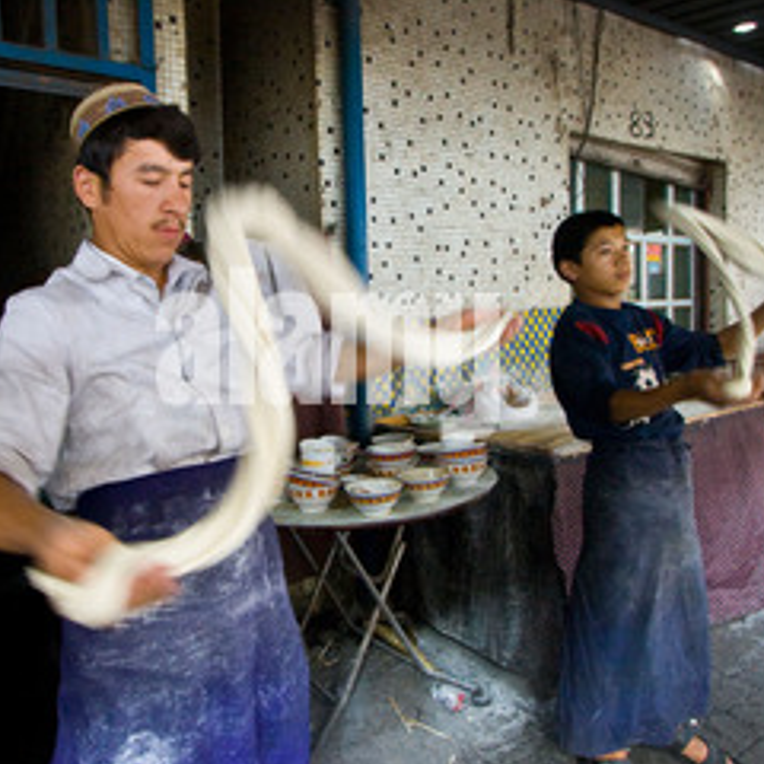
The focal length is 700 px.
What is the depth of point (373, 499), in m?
2.945
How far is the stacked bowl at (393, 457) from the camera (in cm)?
337.8
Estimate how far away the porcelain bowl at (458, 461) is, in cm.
332.4
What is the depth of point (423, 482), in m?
3.140
